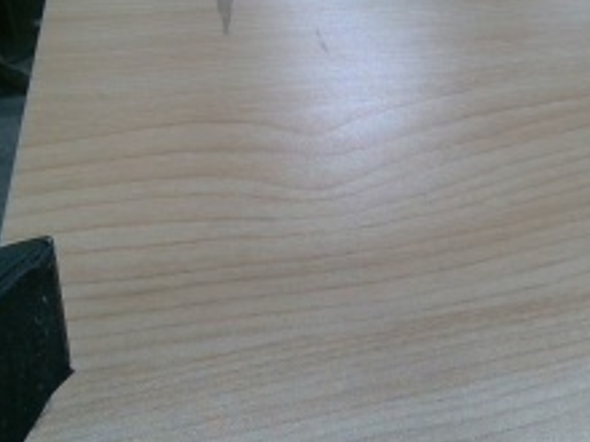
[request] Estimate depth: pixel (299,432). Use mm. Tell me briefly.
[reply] The distance between the lens and pixel (299,432) is 141 millimetres.
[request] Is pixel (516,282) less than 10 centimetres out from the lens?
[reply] nope
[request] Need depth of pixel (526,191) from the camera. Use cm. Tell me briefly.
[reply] The camera is separated from pixel (526,191) by 19.8 centimetres.
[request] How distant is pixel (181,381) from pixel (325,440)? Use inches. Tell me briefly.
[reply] Pixel (325,440) and pixel (181,381) sit about 1.6 inches from each other.
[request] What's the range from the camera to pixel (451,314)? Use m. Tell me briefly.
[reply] Looking through the camera, pixel (451,314) is about 0.165 metres away.
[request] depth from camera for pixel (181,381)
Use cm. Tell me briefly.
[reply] The camera sees pixel (181,381) at a depth of 15.1 centimetres.
